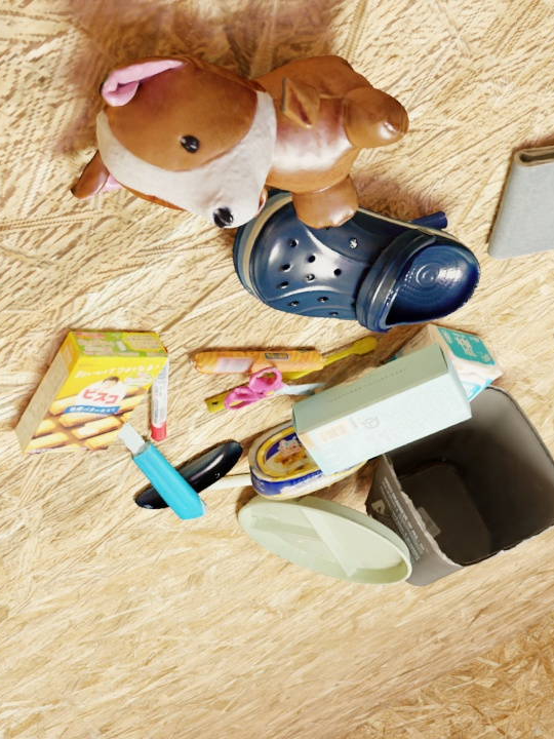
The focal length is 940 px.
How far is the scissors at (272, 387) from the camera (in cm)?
95.5
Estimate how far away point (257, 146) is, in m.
0.541
